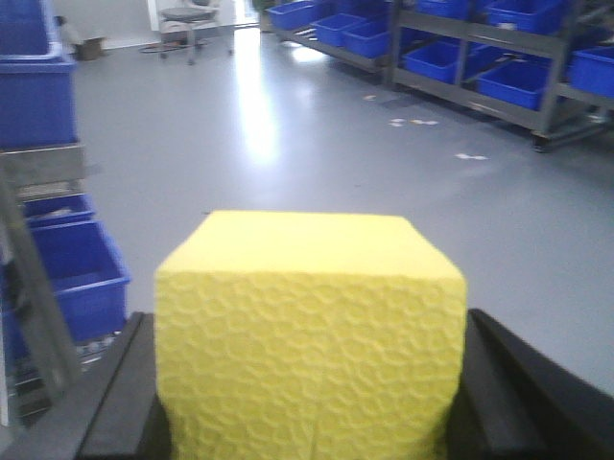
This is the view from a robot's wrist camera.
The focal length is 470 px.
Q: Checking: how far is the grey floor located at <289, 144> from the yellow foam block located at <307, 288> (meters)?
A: Around 2.73 m.
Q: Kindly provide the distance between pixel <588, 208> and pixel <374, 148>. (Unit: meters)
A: Around 1.09 m.
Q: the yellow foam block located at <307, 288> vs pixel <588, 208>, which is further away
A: Pixel <588, 208>.
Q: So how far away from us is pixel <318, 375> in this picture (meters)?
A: Around 0.08 m.
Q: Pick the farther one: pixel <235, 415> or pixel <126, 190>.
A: Pixel <126, 190>.
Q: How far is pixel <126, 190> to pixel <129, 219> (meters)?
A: Around 0.30 m.
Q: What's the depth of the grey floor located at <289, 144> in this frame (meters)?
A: Around 2.78 m.
